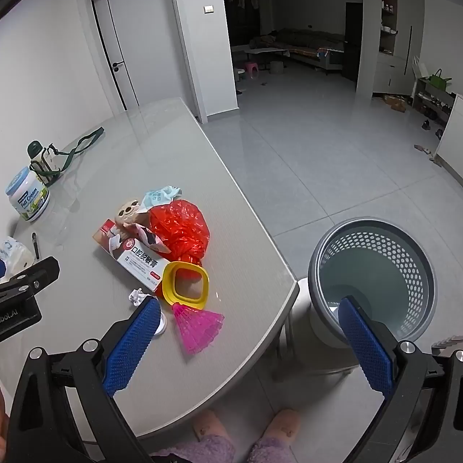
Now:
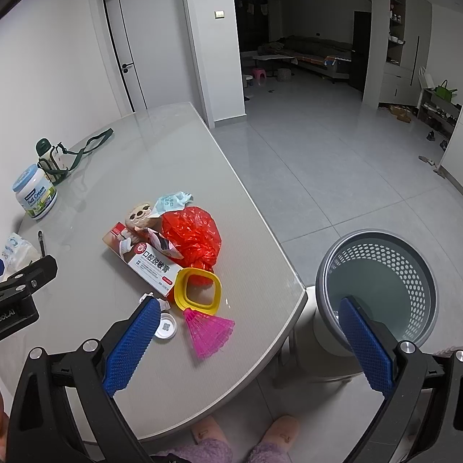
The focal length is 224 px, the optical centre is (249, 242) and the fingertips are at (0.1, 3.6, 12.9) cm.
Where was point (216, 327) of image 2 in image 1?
[204, 322]
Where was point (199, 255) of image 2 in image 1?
[186, 248]
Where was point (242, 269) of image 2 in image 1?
[230, 262]
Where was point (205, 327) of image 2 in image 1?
[193, 322]
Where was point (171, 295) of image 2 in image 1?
[159, 290]
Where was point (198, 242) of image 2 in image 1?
[185, 235]
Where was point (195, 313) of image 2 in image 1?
[184, 307]
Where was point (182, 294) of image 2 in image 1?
[170, 288]
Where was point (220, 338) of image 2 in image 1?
[209, 333]
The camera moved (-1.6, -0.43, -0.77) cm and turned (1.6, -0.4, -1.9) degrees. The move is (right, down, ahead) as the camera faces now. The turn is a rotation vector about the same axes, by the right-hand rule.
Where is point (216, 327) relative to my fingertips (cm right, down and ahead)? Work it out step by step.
In image 1: (204, 322)
Lens distortion: small
Without the rotation = (204, 322) rotated by (-1.6, 0.4, 1.9) degrees = (202, 327)
Parallax in x = 202 − 216 = -14 px
Pixels from centre = 202 − 249 = -47 px
Depth = (focal length × move right − pixels from centre × move ahead) ÷ parallax = (224 × (-1.6) − (-47) × (-0.77)) ÷ (-14) = (-358.4 − 36.19) ÷ (-14) = -394.59 ÷ (-14) = 28.2 cm
Right of the camera ≈ -4.4 cm
Down from the camera ≈ 11.4 cm
From the fingertips = (right, down, depth) − fingertips = (-4.4, 11.4, 28.2) − (0.1, 3.6, 12.9) = (-4.5, 7.8, 15.3) cm
Between the fingers? no
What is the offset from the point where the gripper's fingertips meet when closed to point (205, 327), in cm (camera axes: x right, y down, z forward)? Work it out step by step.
In image 1: (193, 322)
Lens distortion: small
Without the rotation = (193, 322) rotated by (-1.6, 0.4, 1.9) degrees = (191, 327)
Parallax in x = 191 − 205 = -14 px
Pixels from centre = 191 − 249 = -58 px
Depth = (focal length × move right − pixels from centre × move ahead) ÷ parallax = (224 × (-1.6) − (-58) × (-0.77)) ÷ (-14) = (-358.4 − 44.66) ÷ (-14) = -403.06 ÷ (-14) = 28.8 cm
Right of the camera ≈ -6.1 cm
Down from the camera ≈ 11.7 cm
From the fingertips = (right, down, depth) − fingertips = (-6.1, 11.7, 28.8) − (0.1, 3.6, 12.9) = (-6.2, 8.1, 15.9) cm
Between the fingers? no
